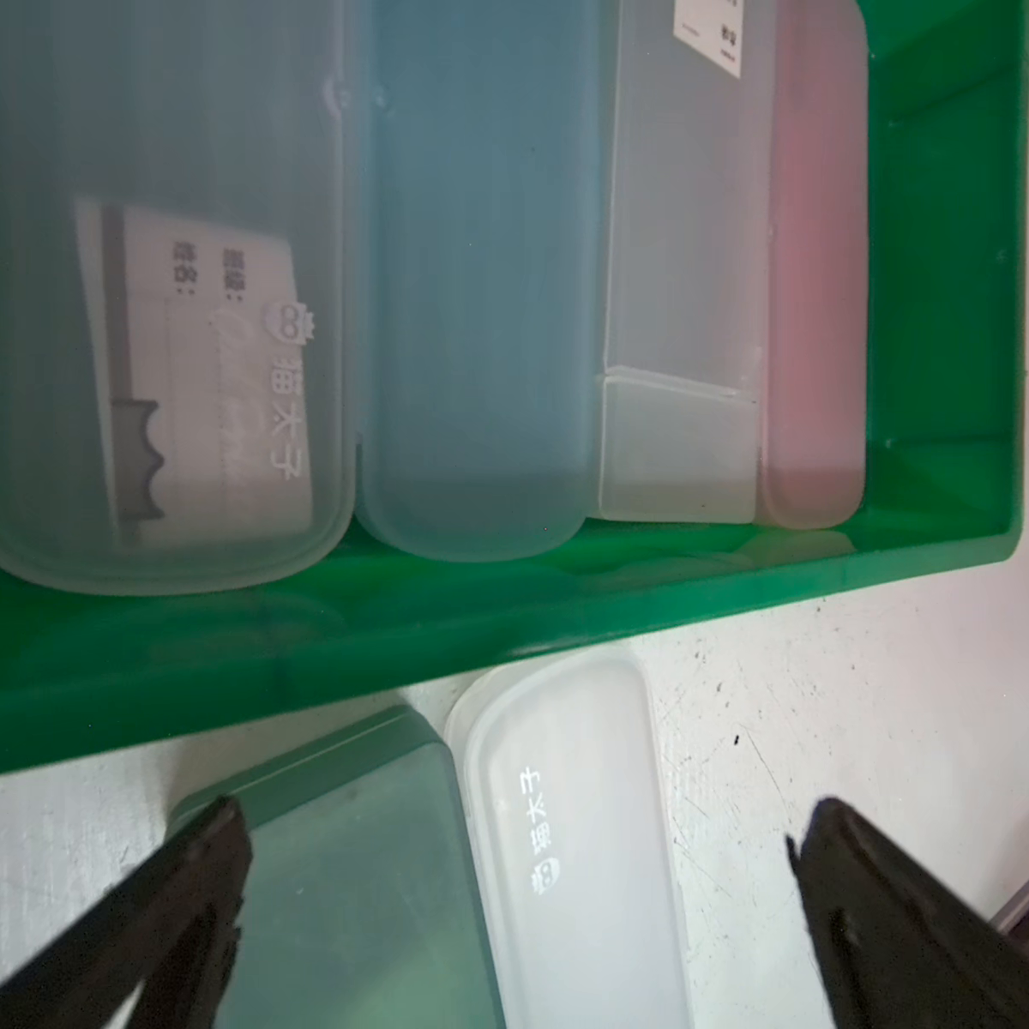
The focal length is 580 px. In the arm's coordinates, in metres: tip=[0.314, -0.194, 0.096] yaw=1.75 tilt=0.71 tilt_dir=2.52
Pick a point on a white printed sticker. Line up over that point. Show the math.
White printed sticker: pixel (700, 37)
Where the gripper would land: (370, 695)
Error right in the picture ~ 0.099 m
Error up in the picture ~ 0.195 m
Picture right, in the arm's axes = (cos(yaw), sin(yaw)) = (cos(1.75), sin(1.75)) = (-0.178, 0.984)
Picture up, in the arm's axes = (-sin(yaw), cos(yaw)) = (-0.984, -0.178)
Move = error right * picture right + error up * picture up = 0.099 * (-0.178, 0.984) + 0.195 * (-0.984, -0.178) = (-0.210, 0.063) m
Target = tip + move = (0.314, -0.194) + (-0.210, 0.063) = (0.104, -0.131) m
Distance to move = sqrt((-0.210)**2 + 0.063**2) = 0.219 m
Lined up to begin with (within 0.02 m)? 0.219 >= 0.02, so no
